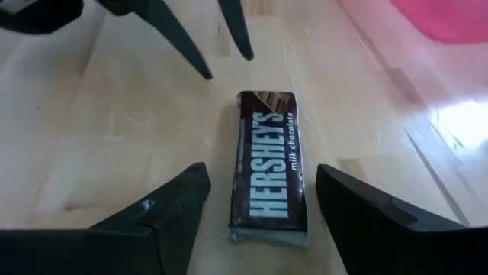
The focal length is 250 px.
Operator: need width of the dark brown chocolate bar
Robot: 1.0 inches
